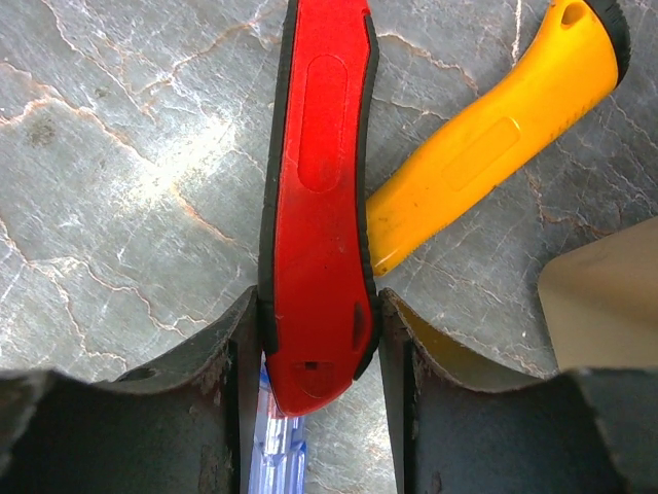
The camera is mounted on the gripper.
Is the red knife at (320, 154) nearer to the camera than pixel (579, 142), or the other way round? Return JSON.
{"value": "red knife at (320, 154)"}
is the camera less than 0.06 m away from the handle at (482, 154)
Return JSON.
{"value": false}
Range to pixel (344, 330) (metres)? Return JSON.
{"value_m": 0.131}
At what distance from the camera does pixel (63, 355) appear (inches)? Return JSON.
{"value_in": 6.0}
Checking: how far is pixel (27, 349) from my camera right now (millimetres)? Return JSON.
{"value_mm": 151}
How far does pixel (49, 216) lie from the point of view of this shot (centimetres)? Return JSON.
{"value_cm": 14.5}
